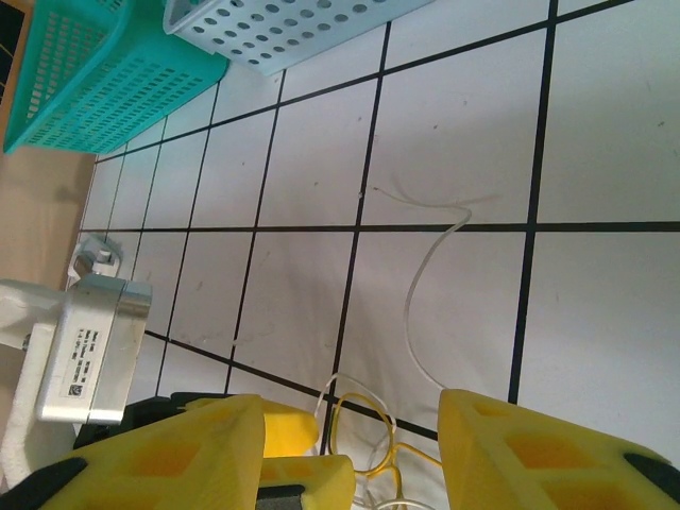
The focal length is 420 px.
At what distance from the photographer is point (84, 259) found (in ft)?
1.578

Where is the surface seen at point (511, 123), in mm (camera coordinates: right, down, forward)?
(83, -65, 201)

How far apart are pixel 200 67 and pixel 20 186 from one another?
410 millimetres

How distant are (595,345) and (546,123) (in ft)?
0.326

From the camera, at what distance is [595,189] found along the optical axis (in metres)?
0.171

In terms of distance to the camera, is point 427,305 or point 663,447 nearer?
point 663,447

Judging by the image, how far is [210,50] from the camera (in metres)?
0.309

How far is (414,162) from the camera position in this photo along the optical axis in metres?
0.233

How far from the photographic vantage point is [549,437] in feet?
0.230

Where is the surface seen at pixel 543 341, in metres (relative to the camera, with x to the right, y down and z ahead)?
(0.085, 0.034, 0.173)

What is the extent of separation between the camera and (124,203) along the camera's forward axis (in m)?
0.497

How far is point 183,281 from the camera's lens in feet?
1.225

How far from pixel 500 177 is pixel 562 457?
15.4 cm

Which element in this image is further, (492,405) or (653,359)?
(653,359)

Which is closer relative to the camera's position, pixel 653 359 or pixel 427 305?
pixel 653 359

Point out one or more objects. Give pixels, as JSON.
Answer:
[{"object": "cables", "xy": [390, 425]}, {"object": "long white strand", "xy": [413, 286]}]

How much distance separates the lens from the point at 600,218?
168mm

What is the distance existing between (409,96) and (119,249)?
1.271 feet
